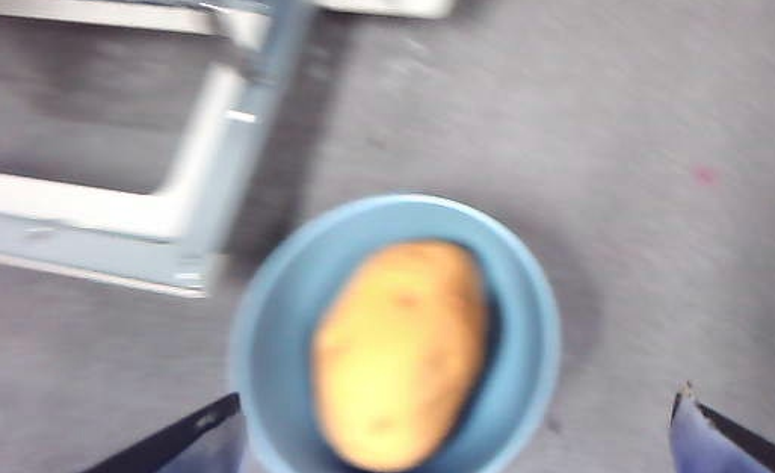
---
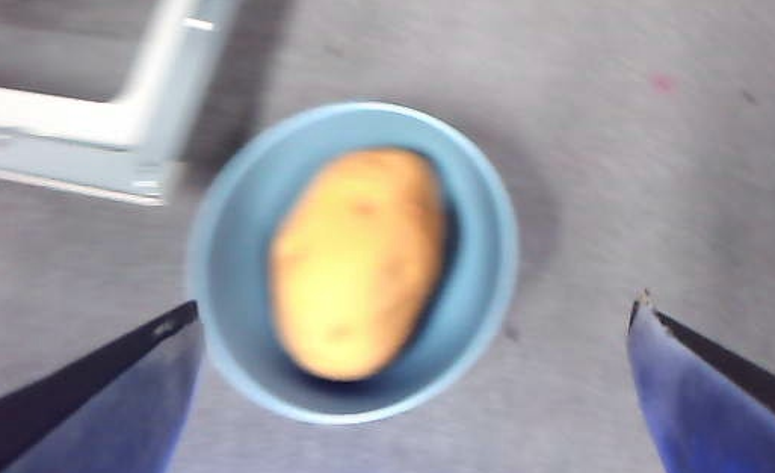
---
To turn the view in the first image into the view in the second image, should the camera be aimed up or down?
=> down
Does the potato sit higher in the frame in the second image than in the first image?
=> yes
